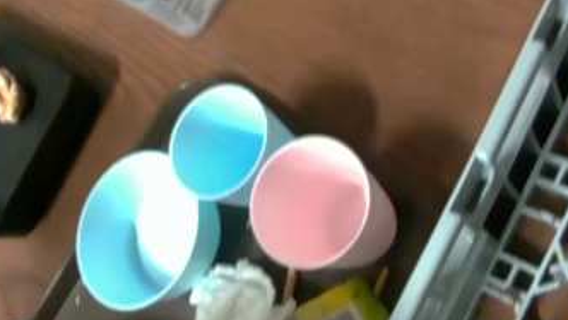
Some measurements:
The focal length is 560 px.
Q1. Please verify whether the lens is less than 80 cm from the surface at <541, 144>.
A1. yes

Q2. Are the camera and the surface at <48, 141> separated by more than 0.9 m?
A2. no

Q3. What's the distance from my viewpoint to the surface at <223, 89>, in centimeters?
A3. Roughly 37.4 cm from the viewpoint.

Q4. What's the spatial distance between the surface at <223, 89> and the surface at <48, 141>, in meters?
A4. The distance is about 0.237 m.

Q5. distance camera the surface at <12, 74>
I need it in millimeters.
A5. About 647 mm from the camera.

